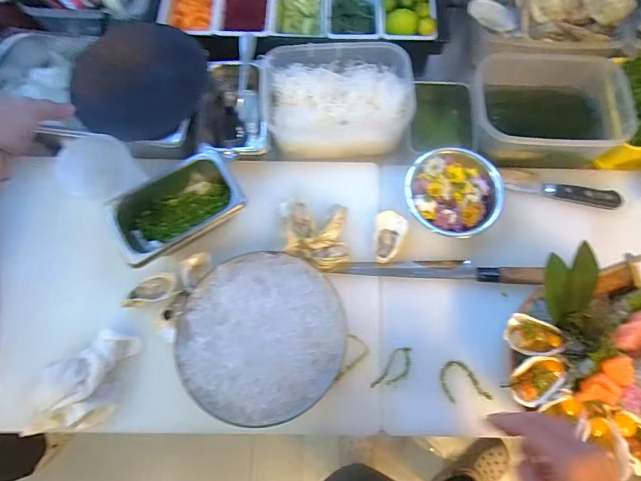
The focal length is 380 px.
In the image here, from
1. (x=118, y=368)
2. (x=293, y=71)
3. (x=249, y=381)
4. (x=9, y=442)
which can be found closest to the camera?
(x=249, y=381)

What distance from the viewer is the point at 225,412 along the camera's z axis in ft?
1.561

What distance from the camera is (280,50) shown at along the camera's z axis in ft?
1.993

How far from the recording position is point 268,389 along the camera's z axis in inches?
18.83

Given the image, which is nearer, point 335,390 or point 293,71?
point 335,390

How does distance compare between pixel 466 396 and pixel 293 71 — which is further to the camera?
pixel 293 71

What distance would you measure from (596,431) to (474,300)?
8.15 inches

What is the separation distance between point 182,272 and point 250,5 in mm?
459

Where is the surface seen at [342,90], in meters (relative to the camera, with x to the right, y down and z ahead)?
(0.036, -0.236, 0.605)

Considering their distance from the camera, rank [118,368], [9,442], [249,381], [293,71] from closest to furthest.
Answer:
[249,381] < [118,368] < [293,71] < [9,442]

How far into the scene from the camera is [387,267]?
560mm

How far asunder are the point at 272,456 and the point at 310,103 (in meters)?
1.157

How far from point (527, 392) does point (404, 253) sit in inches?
9.37

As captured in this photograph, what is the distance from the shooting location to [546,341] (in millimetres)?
442

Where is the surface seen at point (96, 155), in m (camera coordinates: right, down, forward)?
(-0.308, -0.118, 0.561)

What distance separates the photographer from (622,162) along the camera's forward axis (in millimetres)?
598

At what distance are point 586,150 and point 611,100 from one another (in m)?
0.101

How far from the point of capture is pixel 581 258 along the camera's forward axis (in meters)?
0.398

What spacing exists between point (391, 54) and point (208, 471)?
134.3cm

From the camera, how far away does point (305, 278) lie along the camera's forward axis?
520 mm

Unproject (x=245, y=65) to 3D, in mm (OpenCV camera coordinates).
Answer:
(-120, -285, 638)

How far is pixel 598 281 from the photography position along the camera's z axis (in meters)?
0.427

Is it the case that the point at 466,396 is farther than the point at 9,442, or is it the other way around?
the point at 9,442
